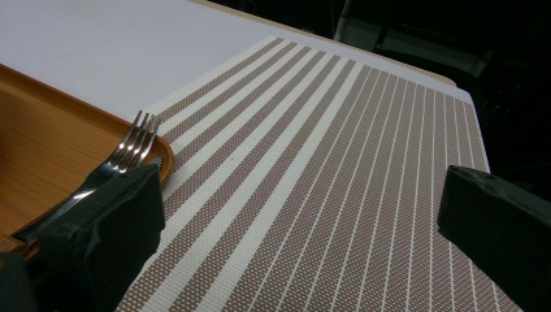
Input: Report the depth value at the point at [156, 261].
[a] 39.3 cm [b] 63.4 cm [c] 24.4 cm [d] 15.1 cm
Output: d
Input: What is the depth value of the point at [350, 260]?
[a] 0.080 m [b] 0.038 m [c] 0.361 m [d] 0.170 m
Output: d
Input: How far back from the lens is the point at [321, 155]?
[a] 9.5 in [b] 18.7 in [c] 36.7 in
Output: a
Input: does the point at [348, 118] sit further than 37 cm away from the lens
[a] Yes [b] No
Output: b
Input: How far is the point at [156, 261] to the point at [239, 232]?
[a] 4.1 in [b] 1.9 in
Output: b
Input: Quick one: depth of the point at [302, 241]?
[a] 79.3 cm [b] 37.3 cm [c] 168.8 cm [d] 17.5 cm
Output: d
